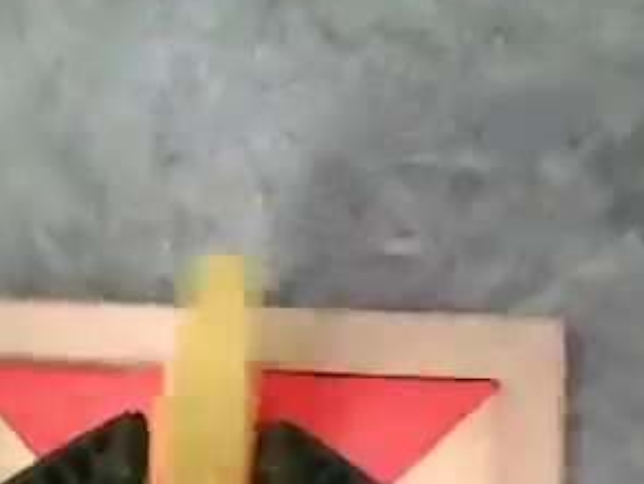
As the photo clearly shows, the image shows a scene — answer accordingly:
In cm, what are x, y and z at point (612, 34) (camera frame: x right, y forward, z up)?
(4.7, 17.1, 3.4)

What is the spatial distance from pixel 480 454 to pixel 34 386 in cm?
8.0

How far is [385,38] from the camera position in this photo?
17.5cm

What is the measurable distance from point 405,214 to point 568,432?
0.046m

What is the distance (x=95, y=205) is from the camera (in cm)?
18.1

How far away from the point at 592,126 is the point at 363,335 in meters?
0.051

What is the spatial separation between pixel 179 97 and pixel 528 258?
0.068 meters

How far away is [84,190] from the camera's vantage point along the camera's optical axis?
0.595 feet

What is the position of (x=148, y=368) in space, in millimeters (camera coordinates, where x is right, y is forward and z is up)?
(-31, 173, -22)

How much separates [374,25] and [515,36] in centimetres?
2.4

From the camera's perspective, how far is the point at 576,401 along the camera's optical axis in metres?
0.171

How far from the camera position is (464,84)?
17.4cm

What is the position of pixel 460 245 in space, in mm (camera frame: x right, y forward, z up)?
(24, 174, -1)

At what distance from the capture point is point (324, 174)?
17.6 cm

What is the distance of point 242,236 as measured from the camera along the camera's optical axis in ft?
0.583

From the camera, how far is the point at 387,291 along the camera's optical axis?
175mm

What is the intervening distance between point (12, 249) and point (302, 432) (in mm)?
79

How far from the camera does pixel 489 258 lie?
173mm
